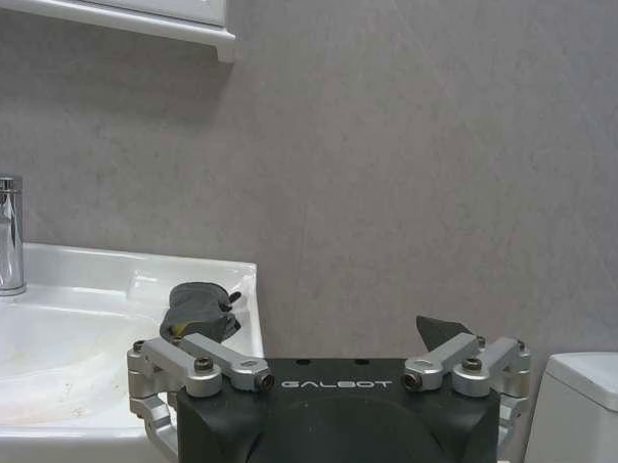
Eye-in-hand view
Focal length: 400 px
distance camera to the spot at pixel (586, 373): 0.816 metres
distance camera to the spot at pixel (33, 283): 0.680 metres
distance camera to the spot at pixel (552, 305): 0.900 metres
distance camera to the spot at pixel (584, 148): 0.860 metres
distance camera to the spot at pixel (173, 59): 0.699 metres
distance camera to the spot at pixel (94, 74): 0.679 metres
